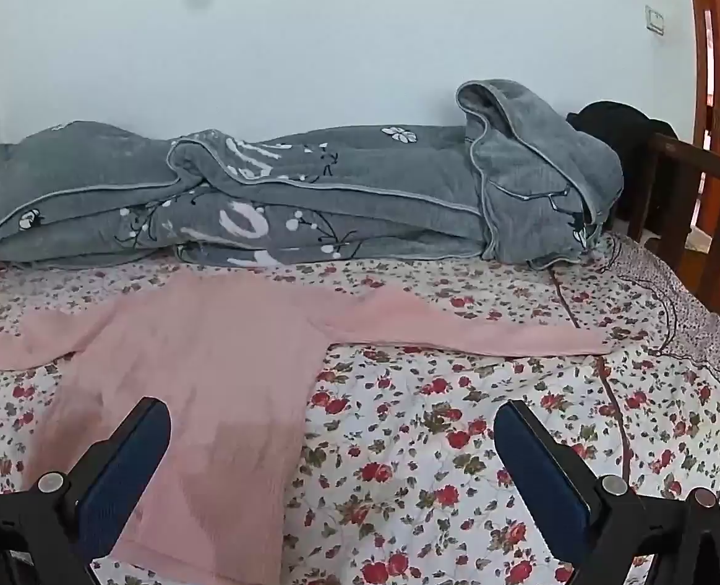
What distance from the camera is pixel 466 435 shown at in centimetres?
33.5

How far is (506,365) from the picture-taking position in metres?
0.421

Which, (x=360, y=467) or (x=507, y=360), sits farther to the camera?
(x=507, y=360)

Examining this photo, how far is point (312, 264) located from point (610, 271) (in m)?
0.601

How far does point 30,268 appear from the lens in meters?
0.702

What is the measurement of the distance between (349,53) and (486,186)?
20.46 inches

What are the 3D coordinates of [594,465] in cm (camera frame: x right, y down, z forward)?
(23.6, 17.0, 29.9)

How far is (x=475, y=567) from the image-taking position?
0.812ft

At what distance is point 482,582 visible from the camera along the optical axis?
0.777 feet

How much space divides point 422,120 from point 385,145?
178 mm

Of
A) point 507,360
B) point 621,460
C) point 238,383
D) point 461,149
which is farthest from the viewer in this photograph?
point 461,149

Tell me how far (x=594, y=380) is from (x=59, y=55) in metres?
1.528

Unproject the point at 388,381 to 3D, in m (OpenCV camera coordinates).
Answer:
(0.032, 0.097, 0.411)

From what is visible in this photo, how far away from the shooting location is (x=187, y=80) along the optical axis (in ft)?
2.757

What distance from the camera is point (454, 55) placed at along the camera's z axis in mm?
852

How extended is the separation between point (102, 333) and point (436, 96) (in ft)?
3.068

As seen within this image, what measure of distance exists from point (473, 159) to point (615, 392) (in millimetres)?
504

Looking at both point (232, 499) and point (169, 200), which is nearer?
point (232, 499)

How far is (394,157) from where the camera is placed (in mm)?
749

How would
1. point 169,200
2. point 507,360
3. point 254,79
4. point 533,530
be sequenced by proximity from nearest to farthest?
point 533,530, point 507,360, point 169,200, point 254,79

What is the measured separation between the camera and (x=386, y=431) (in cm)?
34.6

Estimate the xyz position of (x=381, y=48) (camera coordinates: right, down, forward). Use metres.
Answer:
(0.066, -0.631, 0.842)

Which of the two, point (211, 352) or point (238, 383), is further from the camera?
point (211, 352)
